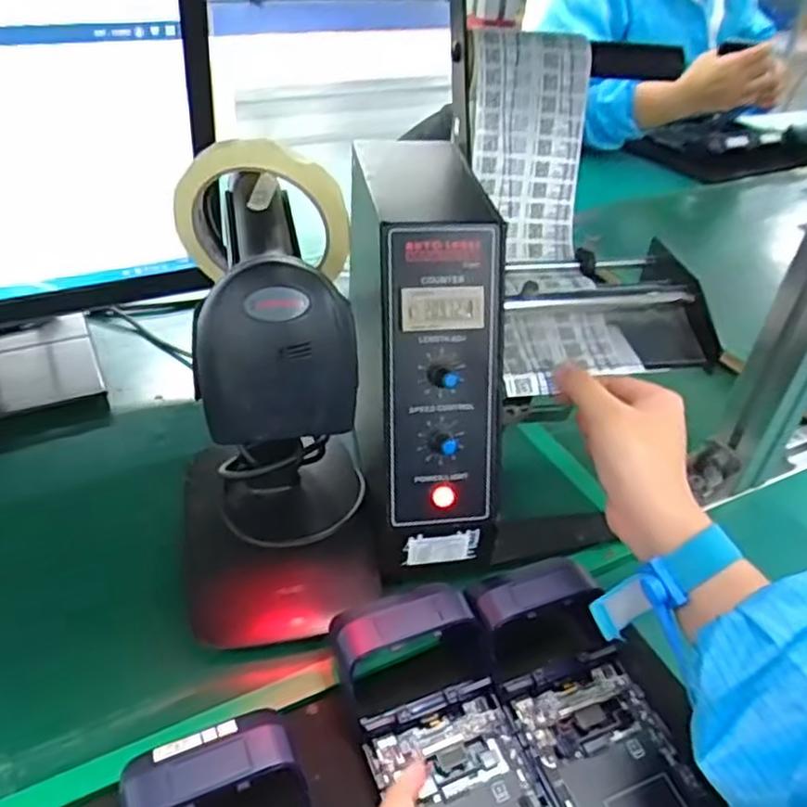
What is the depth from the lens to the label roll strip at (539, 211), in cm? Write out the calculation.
Opposite edges: (493, 27), (548, 395)
Real size across the line of sight ≈ 25.1 cm
Apparent size = √((548 − 493)² + (395 − 27)²) = 372 px
Focal length ≈ 700 px
Depth = focal length × real size / apparent size = 700 × 25.1 / 372 = 47.2 cm
